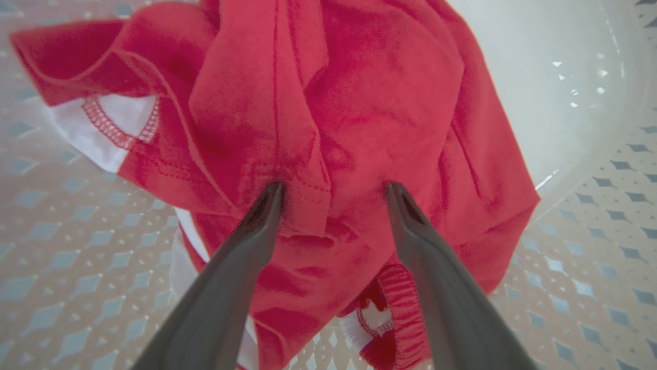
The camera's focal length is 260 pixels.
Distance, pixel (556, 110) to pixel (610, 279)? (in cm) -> 13.3 cm
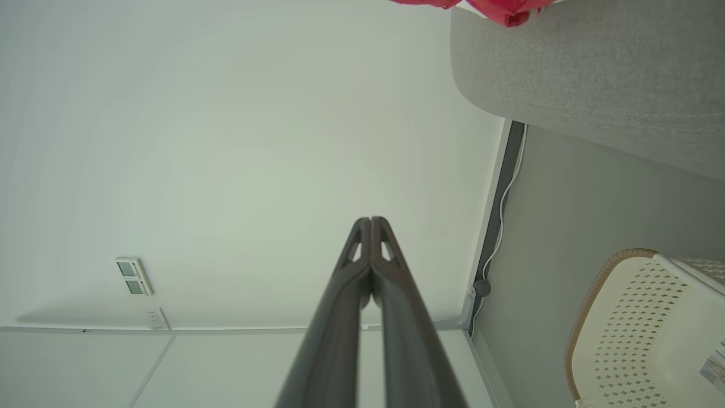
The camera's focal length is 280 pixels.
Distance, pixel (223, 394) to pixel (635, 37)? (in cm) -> 110.4 cm
